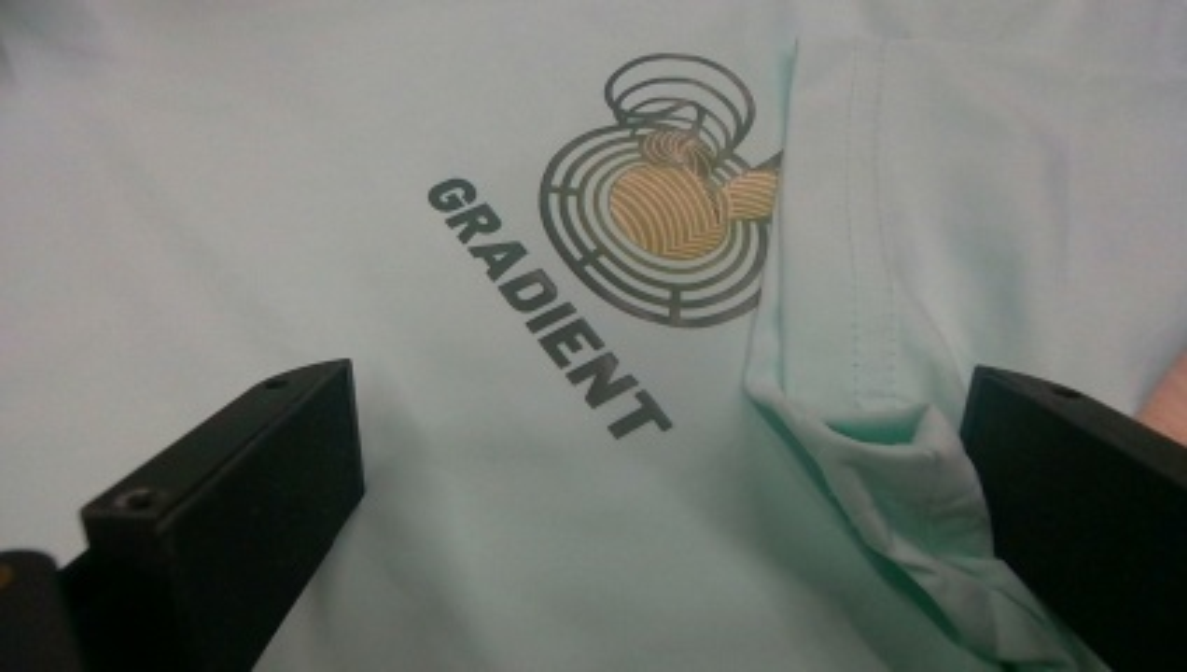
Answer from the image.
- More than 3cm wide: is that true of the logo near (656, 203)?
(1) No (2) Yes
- (2) Yes
